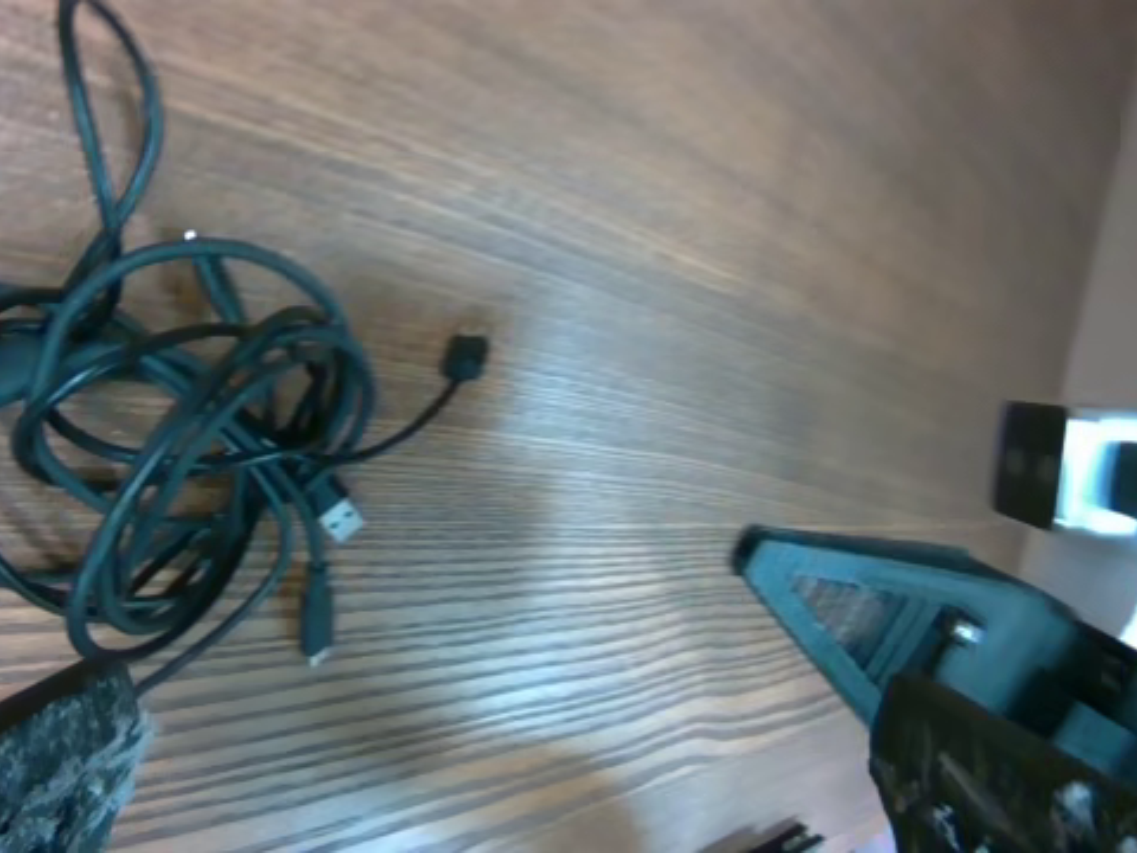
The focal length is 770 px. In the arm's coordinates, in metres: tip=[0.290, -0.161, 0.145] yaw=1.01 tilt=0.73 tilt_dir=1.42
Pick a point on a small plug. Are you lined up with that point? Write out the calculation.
Small plug: pixel (316, 619)
Where the gripper would land if lowered straight down: (184, 485)
Offset right in the picture ≈ 0.049 m
Offset up in the picture ≈ -0.060 m
Picture right, in the arm's axes = (cos(yaw), sin(yaw)) = (cos(1.01), sin(1.01)) = (0.532, 0.847)
Picture up, in the arm's axes = (-sin(yaw), cos(yaw)) = (-0.847, 0.532)
Move = offset right × picture right + offset up × picture up = 0.049 × (0.532, 0.847) + (-0.060) × (-0.847, 0.532) = (0.077, 0.010) m
Target = tip + move = (0.290, -0.161) + (0.077, 0.010) = (0.367, -0.151) m
Length of the move = √(0.077² + 0.010²) = 0.078 m
Lined up (within 0.02 m)? 0.078 ≥ 0.02, so no
